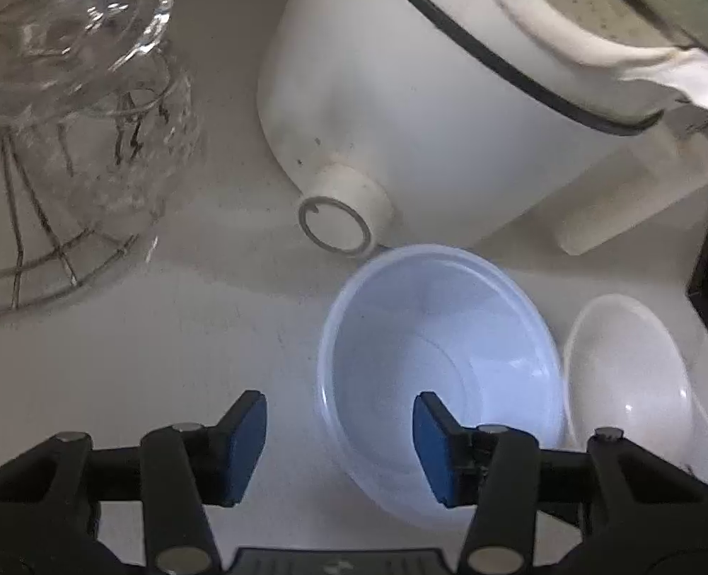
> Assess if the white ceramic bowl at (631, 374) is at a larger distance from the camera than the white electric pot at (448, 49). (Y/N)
Y
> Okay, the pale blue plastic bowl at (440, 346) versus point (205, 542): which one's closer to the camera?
point (205, 542)
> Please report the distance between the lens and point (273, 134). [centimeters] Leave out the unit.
25.4
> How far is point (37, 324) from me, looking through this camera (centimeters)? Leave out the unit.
19.3
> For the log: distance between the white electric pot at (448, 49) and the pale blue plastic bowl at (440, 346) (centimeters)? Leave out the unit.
14.9
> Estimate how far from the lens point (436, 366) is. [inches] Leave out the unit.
10.3
